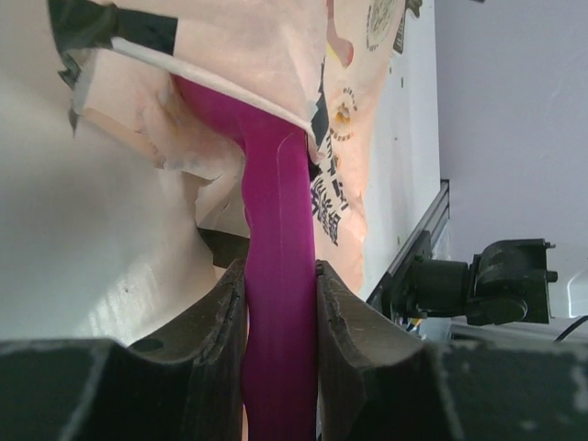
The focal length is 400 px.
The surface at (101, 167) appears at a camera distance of 13 cm.
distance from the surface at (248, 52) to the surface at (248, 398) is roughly 9 cm
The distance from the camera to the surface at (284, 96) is 12 cm.
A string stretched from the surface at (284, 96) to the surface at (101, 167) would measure 7 cm.
